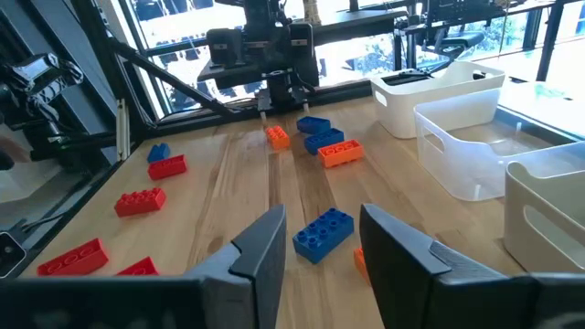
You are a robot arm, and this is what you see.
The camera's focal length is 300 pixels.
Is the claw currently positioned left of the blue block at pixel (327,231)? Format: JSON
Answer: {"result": true}
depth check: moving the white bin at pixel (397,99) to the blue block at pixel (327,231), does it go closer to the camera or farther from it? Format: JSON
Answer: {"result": "closer"}
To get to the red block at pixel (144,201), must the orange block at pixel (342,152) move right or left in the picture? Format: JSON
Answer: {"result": "left"}
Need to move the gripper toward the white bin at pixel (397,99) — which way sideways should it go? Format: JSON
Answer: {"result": "right"}
